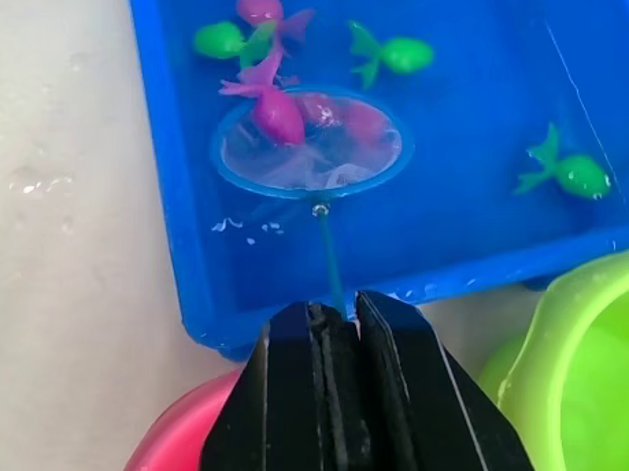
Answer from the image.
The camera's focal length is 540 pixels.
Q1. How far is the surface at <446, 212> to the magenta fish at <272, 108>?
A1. The 3D distance between the surface at <446, 212> and the magenta fish at <272, 108> comes to 8.8 centimetres.

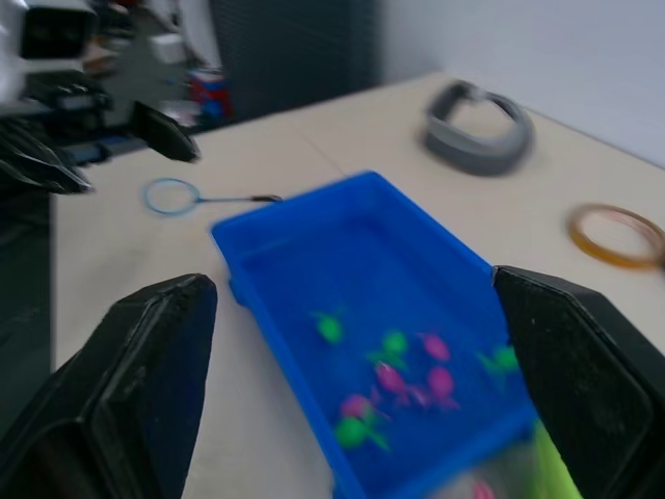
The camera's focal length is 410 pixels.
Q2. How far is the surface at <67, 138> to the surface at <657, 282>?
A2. The 3D distance between the surface at <67, 138> and the surface at <657, 282> comes to 54.6 centimetres.

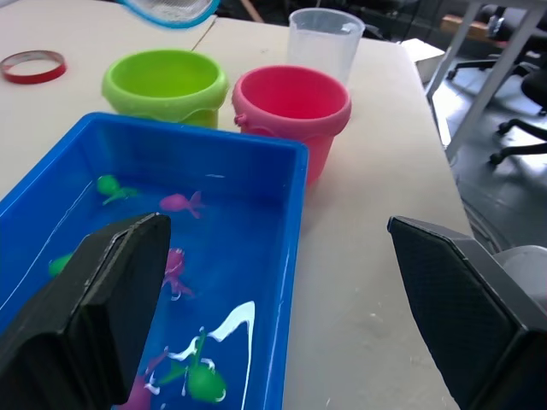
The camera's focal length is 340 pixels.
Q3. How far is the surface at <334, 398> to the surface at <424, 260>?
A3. The 3D distance between the surface at <334, 398> and the surface at <424, 260> comes to 17.6 centimetres.

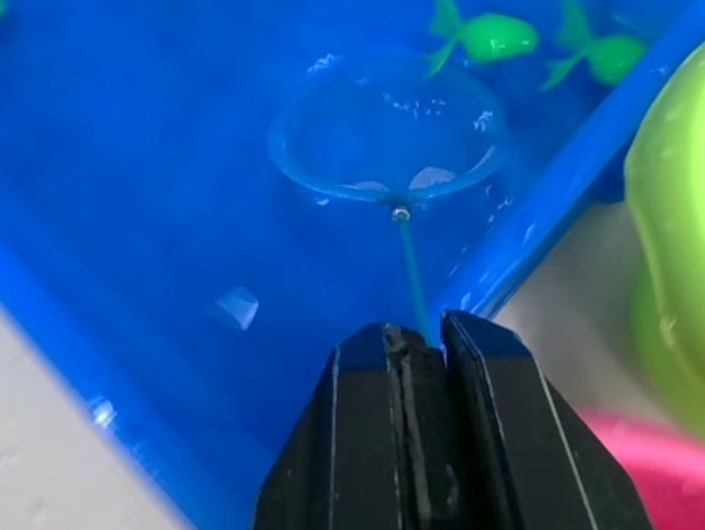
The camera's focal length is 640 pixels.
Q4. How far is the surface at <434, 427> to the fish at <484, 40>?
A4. The 3D distance between the surface at <434, 427> and the fish at <484, 40> comes to 17.6 centimetres.

